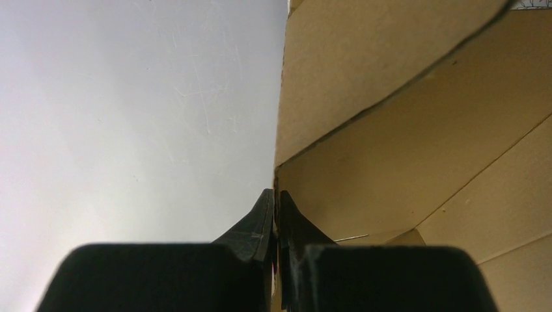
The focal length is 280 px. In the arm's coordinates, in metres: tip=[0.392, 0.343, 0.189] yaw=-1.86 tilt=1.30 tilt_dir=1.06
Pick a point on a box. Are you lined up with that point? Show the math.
Box: pixel (413, 157)
Going straight down, the gripper lands at: (536, 139)
Gap right in the picture ≈ -0.023 m
Gap up in the picture ≈ -0.016 m
Picture right, in the arm's axes = (cos(yaw), sin(yaw)) = (cos(-1.86), sin(-1.86)) = (-0.285, -0.958)
Picture up, in the arm's axes = (-sin(yaw), cos(yaw)) = (0.958, -0.285)
Move = gap right * picture right + gap up * picture up = -0.023 * (-0.285, -0.958) + (-0.016) * (0.958, -0.285) = (-0.009, 0.027) m
Goal = tip + move = (0.392, 0.343) + (-0.009, 0.027) = (0.383, 0.370) m
Length of the move = sqrt((-0.009)^2 + 0.027^2) = 0.028 m
Lined up (within 0.02 m)? 0.028 >= 0.02, so no
